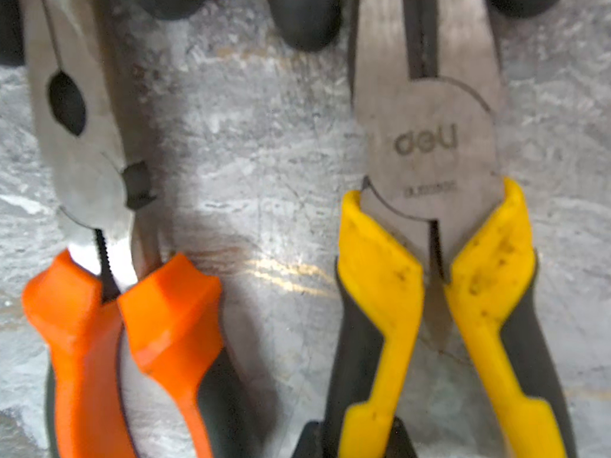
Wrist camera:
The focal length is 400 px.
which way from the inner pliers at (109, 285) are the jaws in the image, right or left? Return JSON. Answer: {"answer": "right"}
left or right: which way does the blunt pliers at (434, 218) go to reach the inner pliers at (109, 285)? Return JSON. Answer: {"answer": "left"}
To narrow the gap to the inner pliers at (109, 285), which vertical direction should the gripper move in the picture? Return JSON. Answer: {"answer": "up"}
